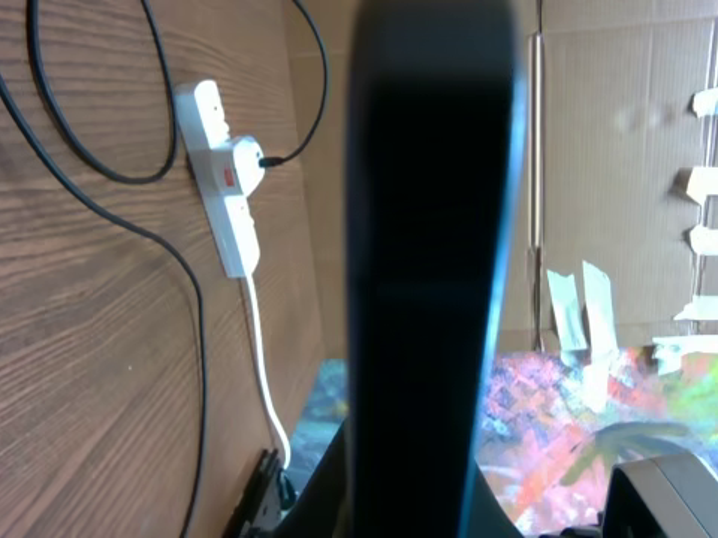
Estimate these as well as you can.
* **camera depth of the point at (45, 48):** 0.30 m
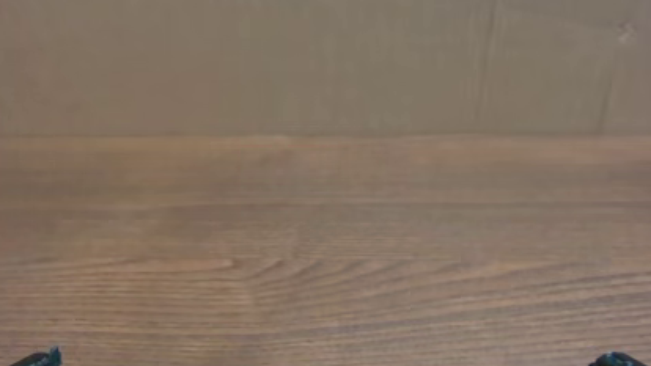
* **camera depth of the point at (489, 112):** 0.61 m
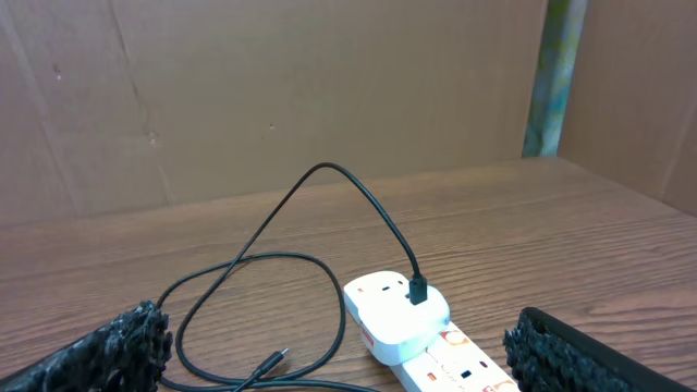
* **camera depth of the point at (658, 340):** 0.30 m
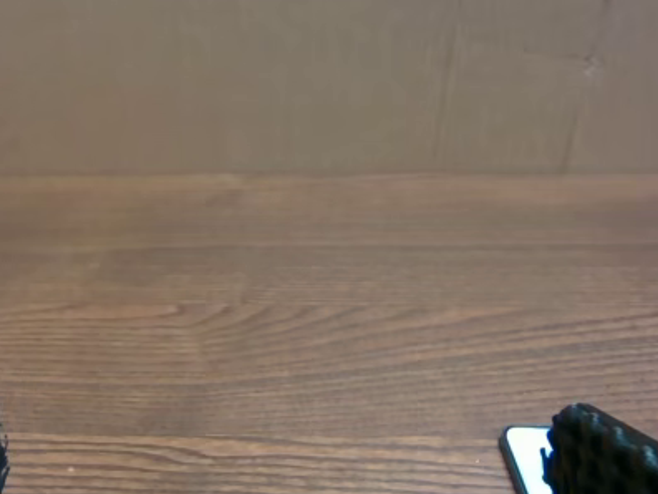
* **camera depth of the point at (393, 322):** 0.39 m
